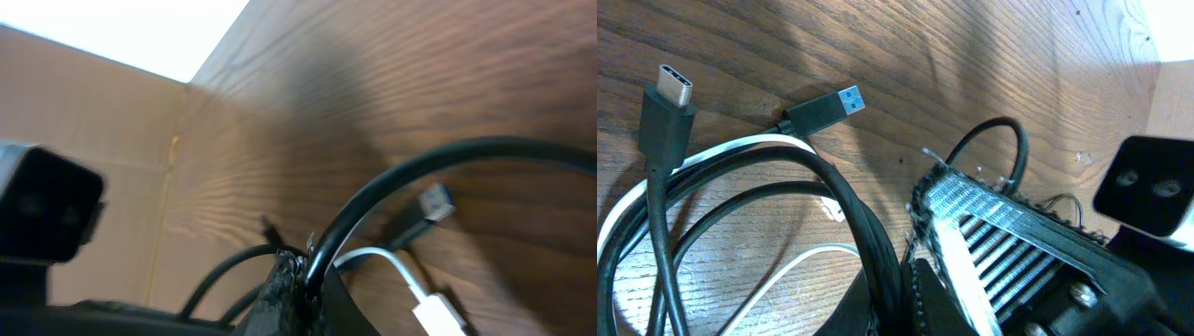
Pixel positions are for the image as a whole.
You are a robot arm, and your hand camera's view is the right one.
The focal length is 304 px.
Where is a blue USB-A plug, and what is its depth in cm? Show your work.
Pixel: (826, 106)
Opposite edges: (819, 96), (830, 126)
Size in the image = √((830 - 819)² + (126 - 96)²) = 32 px
Real size ≈ 1.5 cm
Distance = focal length · real size / size in the image = 304 · 1.5 / 32 = 14.2 cm
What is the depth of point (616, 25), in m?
0.097
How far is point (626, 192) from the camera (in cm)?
10.6
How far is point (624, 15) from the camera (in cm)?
9.8
